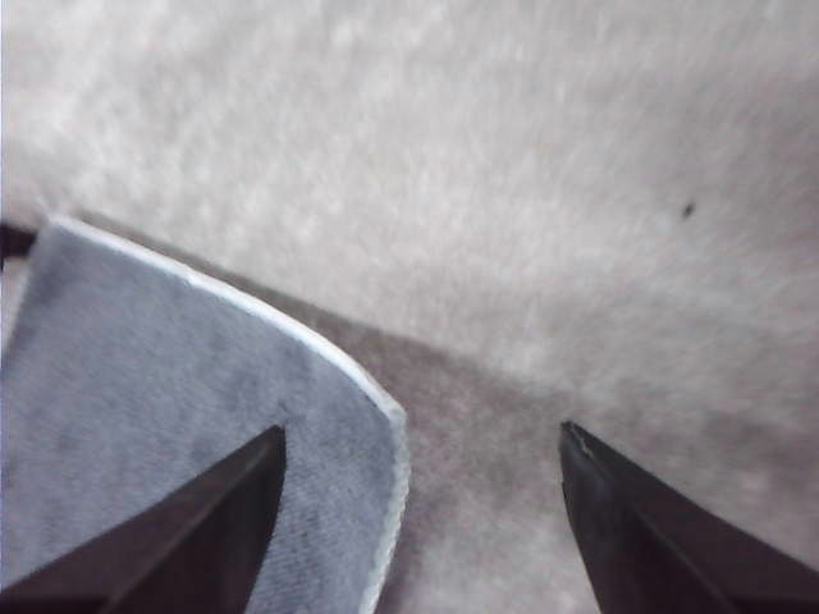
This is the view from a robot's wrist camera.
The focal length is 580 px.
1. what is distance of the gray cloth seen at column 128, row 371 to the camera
roughly 9.1 inches
